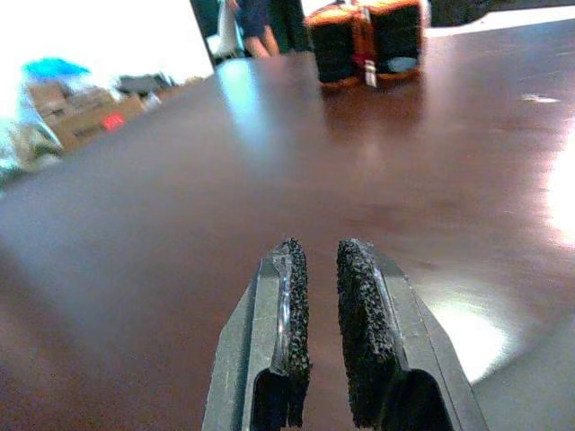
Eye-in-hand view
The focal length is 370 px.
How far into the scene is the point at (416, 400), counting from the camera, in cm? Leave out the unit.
6.8
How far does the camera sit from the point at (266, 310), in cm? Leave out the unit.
7.7
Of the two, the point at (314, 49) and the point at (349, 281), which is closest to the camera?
point at (349, 281)
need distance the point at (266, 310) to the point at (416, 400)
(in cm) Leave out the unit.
3.3
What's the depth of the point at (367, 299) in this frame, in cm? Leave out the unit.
7.8
